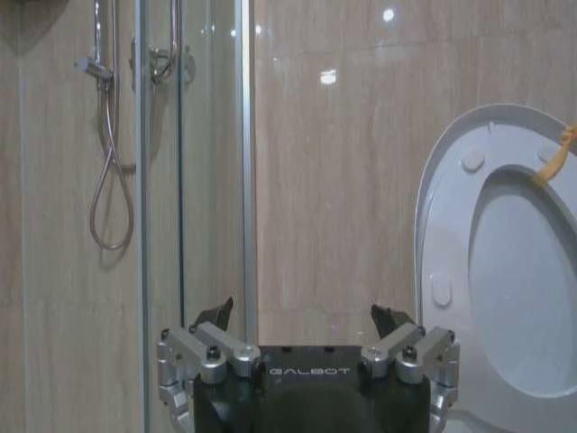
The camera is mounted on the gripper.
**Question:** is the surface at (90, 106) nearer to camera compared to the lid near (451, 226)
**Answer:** no

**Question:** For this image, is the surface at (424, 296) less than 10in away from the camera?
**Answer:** no

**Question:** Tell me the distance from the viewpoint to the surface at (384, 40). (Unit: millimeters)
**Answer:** 857mm

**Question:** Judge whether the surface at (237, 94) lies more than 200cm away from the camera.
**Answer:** no

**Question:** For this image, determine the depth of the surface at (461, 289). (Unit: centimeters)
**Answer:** 50.6cm

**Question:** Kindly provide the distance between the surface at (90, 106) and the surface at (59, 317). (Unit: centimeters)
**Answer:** 53.9cm

